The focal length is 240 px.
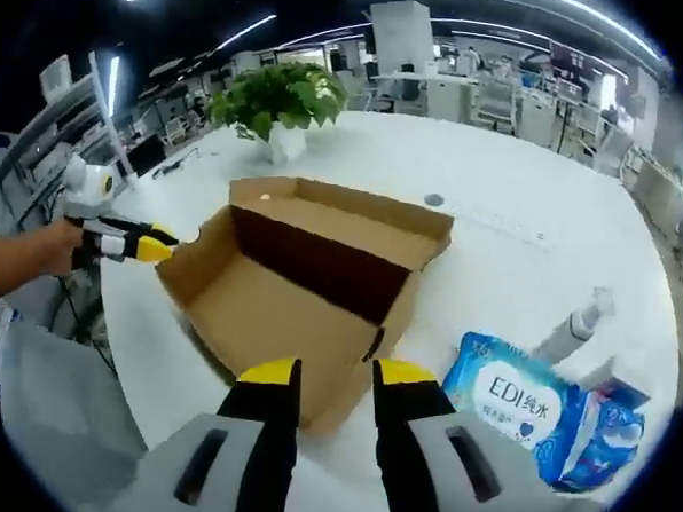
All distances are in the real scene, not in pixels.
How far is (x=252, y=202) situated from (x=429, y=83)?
9.847 feet

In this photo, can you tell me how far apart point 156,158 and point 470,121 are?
388.6cm

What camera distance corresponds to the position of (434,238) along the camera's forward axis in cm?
33.1

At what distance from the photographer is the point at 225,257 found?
14.03 inches

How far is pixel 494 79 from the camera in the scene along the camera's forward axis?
1.782 meters

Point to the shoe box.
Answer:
[309, 286]

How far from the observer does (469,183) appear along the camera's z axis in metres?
0.442

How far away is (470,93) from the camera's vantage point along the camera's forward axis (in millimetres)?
2268

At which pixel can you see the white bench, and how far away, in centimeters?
(504, 258), 29.6 centimeters

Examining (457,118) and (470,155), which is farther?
(457,118)

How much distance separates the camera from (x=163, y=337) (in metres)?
0.285

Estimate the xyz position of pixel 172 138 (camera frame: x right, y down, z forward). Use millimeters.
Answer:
(-4403, -3102, 4623)

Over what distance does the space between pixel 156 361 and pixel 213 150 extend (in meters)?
1.043

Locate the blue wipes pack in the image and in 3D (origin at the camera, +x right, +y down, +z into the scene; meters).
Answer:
(515, 402), at (0.154, 0.129, 0.141)

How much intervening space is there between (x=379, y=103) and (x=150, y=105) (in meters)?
6.003

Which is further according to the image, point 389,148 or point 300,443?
point 389,148

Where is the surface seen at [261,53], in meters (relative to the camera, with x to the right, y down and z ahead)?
(-1.957, -5.128, 4.236)

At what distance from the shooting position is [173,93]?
4.110 metres

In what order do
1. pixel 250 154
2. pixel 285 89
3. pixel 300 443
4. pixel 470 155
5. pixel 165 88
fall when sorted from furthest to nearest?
pixel 165 88 > pixel 250 154 > pixel 470 155 > pixel 285 89 > pixel 300 443

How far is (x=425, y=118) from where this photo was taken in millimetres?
813
